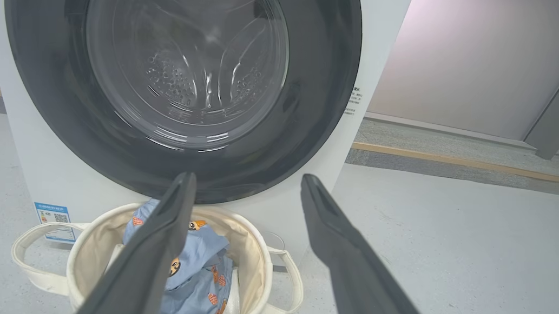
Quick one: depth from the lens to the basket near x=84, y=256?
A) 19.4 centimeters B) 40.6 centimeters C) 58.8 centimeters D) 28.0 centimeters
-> B)
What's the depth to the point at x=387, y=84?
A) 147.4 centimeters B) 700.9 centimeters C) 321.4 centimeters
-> A)
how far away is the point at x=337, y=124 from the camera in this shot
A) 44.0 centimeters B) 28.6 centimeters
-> A)
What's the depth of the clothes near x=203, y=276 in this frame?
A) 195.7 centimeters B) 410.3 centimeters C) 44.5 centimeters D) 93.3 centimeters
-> C)
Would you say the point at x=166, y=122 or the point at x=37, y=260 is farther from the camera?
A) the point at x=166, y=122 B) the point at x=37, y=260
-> B)
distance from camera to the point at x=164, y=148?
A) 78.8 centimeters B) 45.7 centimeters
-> B)
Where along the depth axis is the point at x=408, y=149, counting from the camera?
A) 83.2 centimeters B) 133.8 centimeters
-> B)
